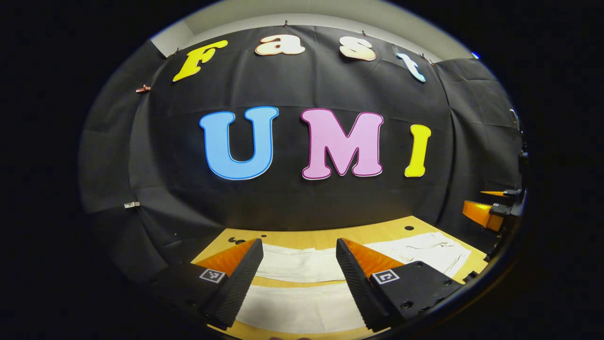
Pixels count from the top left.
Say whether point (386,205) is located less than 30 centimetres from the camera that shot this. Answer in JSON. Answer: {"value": false}
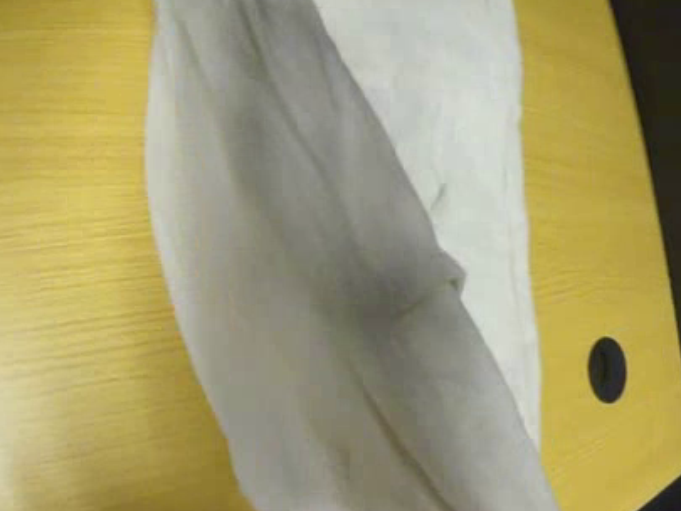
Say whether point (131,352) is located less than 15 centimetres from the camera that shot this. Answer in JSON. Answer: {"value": false}
